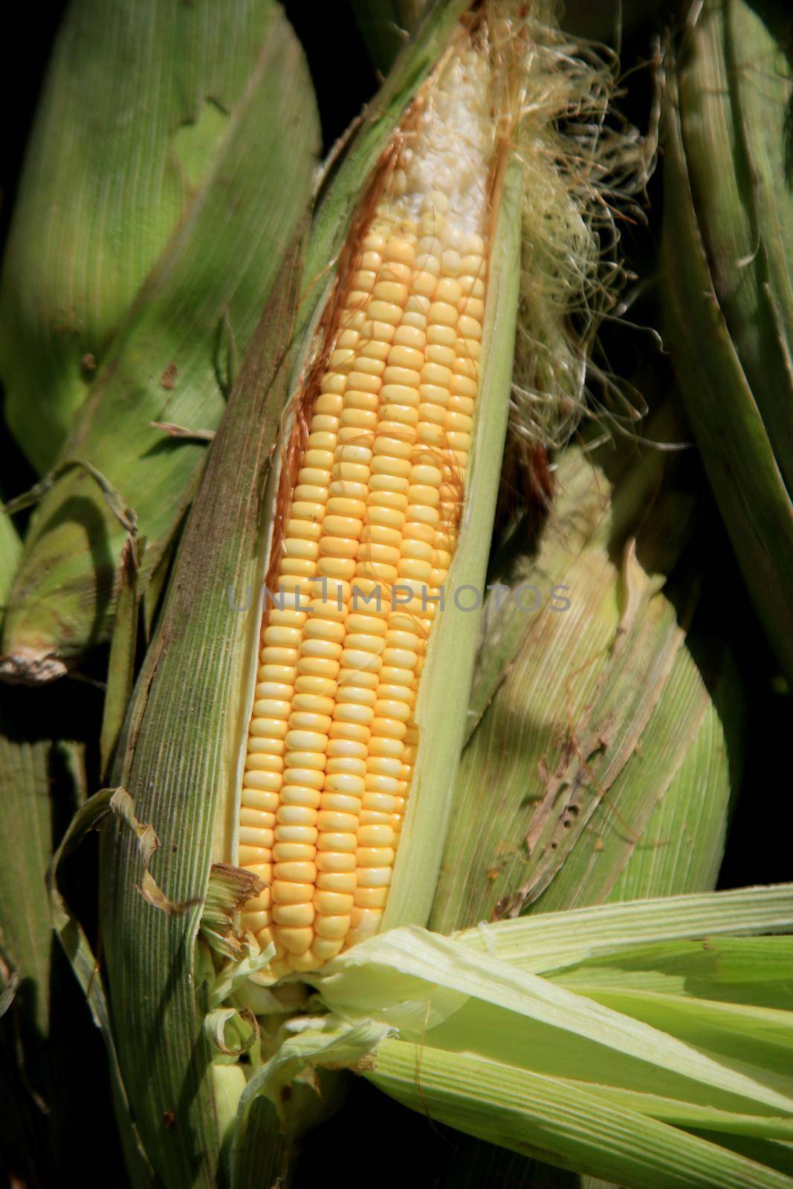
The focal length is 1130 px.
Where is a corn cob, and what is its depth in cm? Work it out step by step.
Pixel: (366, 541)
Opposite edges: (287, 969), (459, 56)
Size in the image = √((459 - 287)² + (969 - 56)²) = 929 px
True size ≈ 18.9 cm
Distance from the camera = focal length · true size / size in the image = 1130 · 18.9 / 929 = 23.0 cm
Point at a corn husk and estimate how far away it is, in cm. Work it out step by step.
Pixel: (596, 710)
Opposite edges: (560, 906), (660, 428)
Size in the image = √((660 - 560)² + (906 - 428)²) = 488 px
True size ≈ 11.1 cm
Distance from the camera = focal length · true size / size in the image = 1130 · 11.1 / 488 = 25.7 cm
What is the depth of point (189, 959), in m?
0.207
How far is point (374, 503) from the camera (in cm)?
23.2
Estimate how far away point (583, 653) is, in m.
0.259
